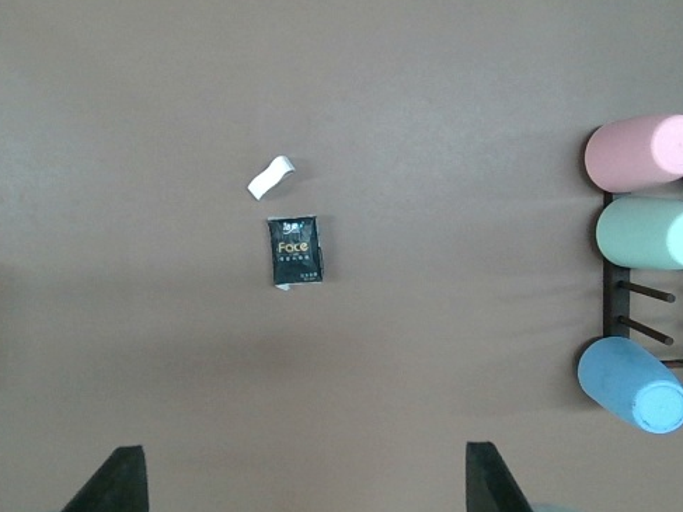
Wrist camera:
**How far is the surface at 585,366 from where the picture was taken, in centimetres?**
Approx. 59.6 cm

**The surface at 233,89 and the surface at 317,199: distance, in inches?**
Approx. 6.0 in

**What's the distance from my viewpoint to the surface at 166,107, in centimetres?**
Approx. 60.2 cm

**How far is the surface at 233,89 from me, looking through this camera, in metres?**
Approx. 0.598 m

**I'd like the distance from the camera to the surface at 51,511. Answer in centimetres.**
Approx. 65.4 cm

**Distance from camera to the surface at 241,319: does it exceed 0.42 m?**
Yes

